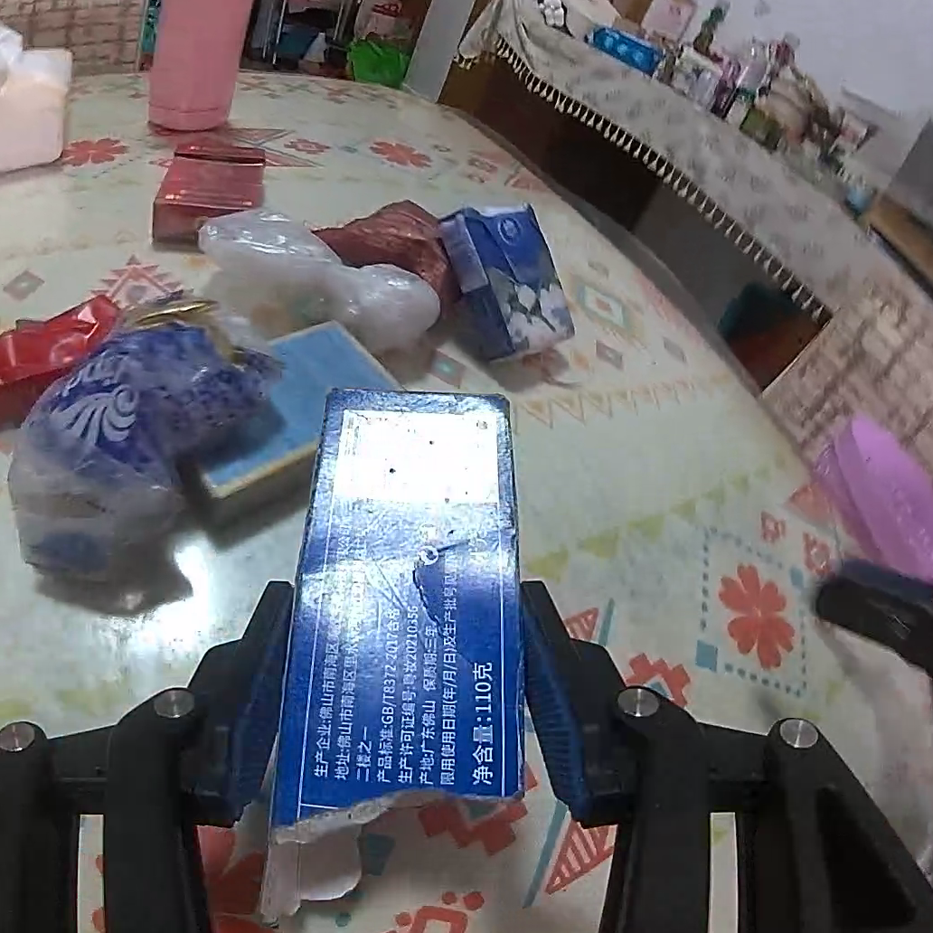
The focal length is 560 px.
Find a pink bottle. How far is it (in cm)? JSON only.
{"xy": [207, 89], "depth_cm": 33.3}
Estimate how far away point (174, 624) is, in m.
0.14
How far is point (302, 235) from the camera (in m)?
0.23
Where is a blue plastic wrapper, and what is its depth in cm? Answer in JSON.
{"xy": [96, 488], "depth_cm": 12.8}
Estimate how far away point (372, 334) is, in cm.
22.4
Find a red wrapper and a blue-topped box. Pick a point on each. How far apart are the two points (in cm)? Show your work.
Red wrapper: at (398, 235), depth ≈ 25.3 cm
Blue-topped box: at (402, 664), depth ≈ 9.9 cm
Difference in the image plane ≈ 14.4 cm
Depth difference = 25.3 - 9.9 = 15.4 cm
Total distance = √(difference in the image plane² + depth difference²) = √(14.4² + 15.4²) = 21.1 cm
